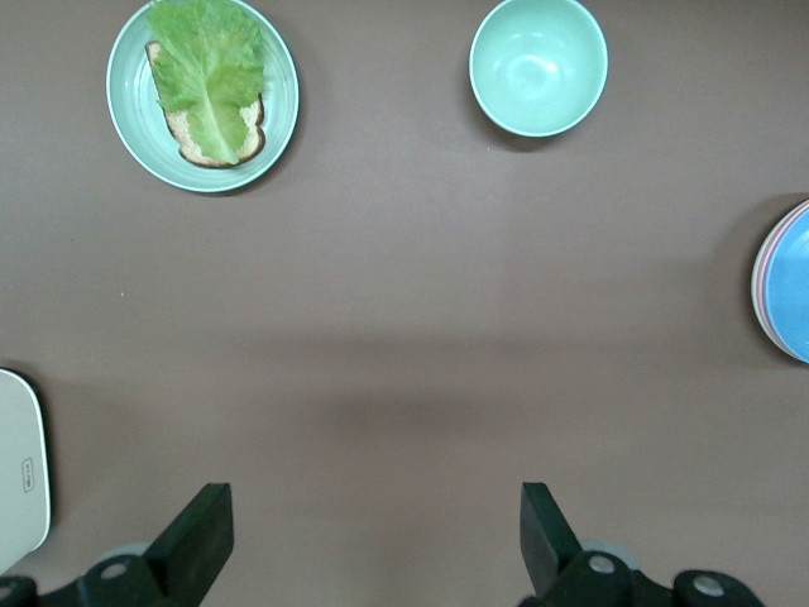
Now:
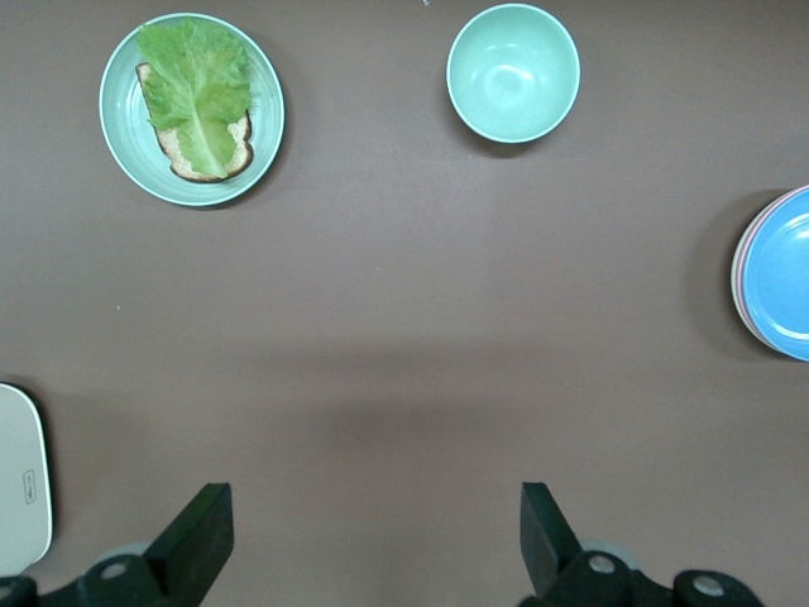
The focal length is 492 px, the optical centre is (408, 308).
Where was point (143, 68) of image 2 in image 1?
[153, 47]
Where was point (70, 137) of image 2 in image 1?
[75, 116]
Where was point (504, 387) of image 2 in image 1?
[516, 387]
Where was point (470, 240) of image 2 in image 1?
[486, 236]
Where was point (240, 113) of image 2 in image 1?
[253, 96]
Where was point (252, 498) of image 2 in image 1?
[254, 492]
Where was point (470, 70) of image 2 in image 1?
[493, 59]
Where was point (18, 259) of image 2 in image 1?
[19, 242]
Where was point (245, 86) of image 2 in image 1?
[259, 69]
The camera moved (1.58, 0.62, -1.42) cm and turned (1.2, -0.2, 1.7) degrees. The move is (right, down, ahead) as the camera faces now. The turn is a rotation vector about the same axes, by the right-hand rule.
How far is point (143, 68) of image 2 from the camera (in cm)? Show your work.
Same point in image 1: (153, 47)
Lens distortion: small
With the camera's turn undone = (153, 47) rotated by (-1.2, 0.2, -1.7) degrees = (150, 68)
Parallax in x = 150 − 143 = 7 px, too small to triangulate
Estimated depth ≈ 52.3 cm
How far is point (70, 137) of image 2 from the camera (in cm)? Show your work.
Same point in image 1: (75, 116)
Lens distortion: small
With the camera's turn undone = (75, 116) rotated by (-1.2, 0.2, -1.7) degrees = (75, 138)
Parallax in x = 75 − 70 = 5 px, too small to triangulate
Estimated depth ≈ 55.0 cm
